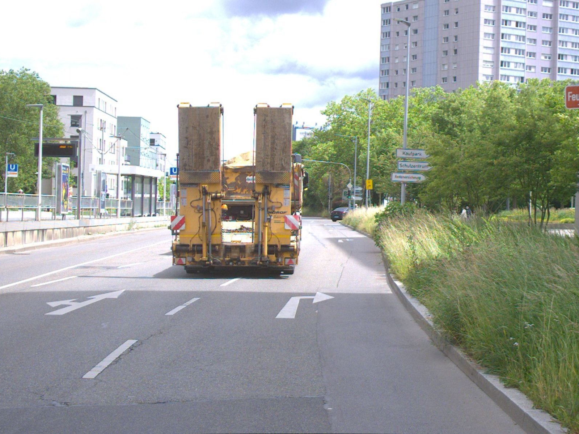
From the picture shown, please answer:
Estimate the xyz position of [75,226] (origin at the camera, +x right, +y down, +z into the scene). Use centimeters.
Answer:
(-801, 37, 4641)

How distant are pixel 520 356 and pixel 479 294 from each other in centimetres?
241

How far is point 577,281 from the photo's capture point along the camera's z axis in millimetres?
10790

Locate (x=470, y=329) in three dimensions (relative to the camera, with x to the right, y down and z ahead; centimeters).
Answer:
(176, 109, 1210)

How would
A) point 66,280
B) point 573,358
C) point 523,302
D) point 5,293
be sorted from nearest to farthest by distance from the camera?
point 573,358, point 523,302, point 5,293, point 66,280

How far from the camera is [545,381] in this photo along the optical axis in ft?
29.4

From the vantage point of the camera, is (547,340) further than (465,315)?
No

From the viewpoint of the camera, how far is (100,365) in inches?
455

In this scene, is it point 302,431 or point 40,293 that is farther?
point 40,293

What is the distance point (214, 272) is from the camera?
26.2 m

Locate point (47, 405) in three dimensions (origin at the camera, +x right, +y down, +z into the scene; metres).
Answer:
(-1.80, 1.40, 9.25)

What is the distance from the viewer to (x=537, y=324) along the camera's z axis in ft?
32.8

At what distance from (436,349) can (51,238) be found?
3077 cm

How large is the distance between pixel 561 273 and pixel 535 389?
115 inches

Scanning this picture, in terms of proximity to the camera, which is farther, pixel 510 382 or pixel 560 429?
pixel 510 382

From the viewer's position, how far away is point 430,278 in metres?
18.8

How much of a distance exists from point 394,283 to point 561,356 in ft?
50.4

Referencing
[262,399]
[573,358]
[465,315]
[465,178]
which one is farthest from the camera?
[465,178]

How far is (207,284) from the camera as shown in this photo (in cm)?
2320

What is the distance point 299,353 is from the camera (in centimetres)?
1275

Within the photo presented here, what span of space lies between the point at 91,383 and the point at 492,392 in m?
3.34

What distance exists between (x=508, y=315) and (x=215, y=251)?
14312 mm

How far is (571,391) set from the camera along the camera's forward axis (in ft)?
28.1
